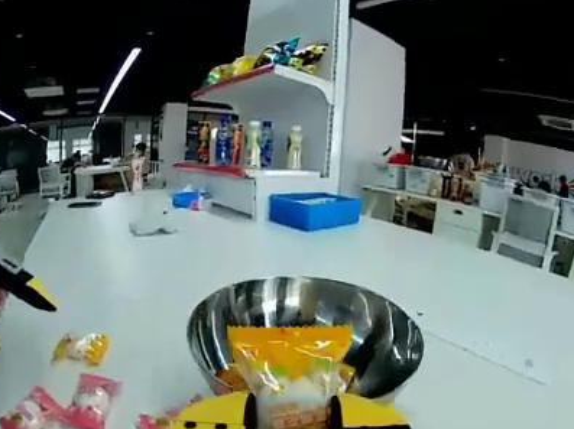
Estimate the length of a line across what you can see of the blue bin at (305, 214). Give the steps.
Actual span: about 31.8 cm
Edges: (269, 211), (360, 211)
Span in the image = 360 - 269 = 91 px
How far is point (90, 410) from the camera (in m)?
0.20
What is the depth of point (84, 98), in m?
5.11
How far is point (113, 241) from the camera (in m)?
0.71
